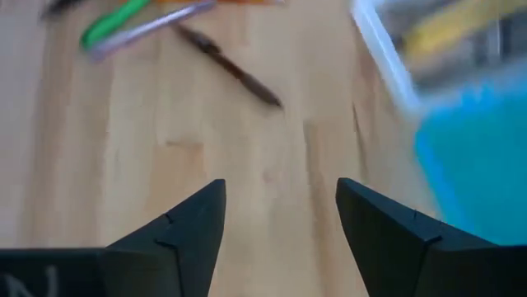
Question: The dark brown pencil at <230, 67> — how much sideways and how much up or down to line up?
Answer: Left 3.9 centimeters, up 4.0 centimeters

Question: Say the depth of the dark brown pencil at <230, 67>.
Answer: 23.8 centimeters

